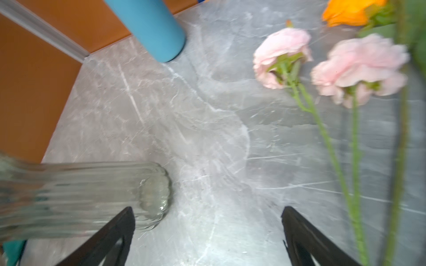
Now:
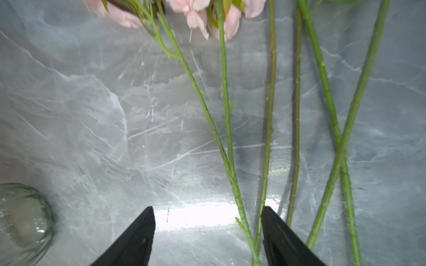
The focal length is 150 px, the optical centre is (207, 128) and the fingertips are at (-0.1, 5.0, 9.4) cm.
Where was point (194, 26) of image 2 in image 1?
[327, 94]
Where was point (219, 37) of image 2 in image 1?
[350, 105]
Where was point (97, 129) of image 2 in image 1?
[225, 146]
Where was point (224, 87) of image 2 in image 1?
[354, 141]
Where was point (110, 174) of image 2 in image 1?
[225, 181]
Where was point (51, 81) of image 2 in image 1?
[203, 110]
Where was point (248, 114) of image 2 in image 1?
[371, 168]
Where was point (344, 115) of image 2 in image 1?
out of view
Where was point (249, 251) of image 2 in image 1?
out of view
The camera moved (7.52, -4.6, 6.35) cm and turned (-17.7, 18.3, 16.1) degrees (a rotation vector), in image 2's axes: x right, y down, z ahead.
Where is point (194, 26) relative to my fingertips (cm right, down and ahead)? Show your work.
Same point in image 1: (327, 94)
Lens distortion: small
Corrected for the turn = (327, 94) rotated by (17.7, -18.3, -16.1) degrees = (255, 25)
Disparity in x = 255 - 194 = 61 px
Pixels from centre = 255 - 207 = 48 px
Depth = (focal length * move right - pixels from centre * move ahead) / disparity = (150 * 7.52 - 48 * 6.35) / 61 = (1128 - 304.8) / 61 = 823.2 / 61 = 13.5 cm
Right of the camera: about -1.2 cm
Down from the camera: about -8.6 cm
From the fingertips = (right, down, depth) - fingertips = (-1.2, -8.6, 13.5) - (-0.1, 5.0, 9.4) = (-1.1, -13.6, 4.1) cm
Between the fingers? no
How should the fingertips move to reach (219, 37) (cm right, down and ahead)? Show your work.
Same point in image 1: (350, 105)
Lens distortion: small
Corrected for the turn = (350, 105) rotated by (17.7, -18.3, -16.1) degrees = (273, 34)
Disparity in x = 273 - 219 = 54 px
Pixels from centre = 273 - 207 = 66 px
Depth = (focal length * move right - pixels from centre * move ahead) / disparity = (150 * 7.52 - 66 * 6.35) / 54 = (1128 - 419.1) / 54 = 708.9 / 54 = 13.1 cm
Right of the camera: about 1.0 cm
Down from the camera: about -7.4 cm
From the fingertips = (right, down, depth) - fingertips = (1.0, -7.4, 13.1) - (-0.1, 5.0, 9.4) = (1.1, -12.4, 3.7) cm
Between the fingers? no
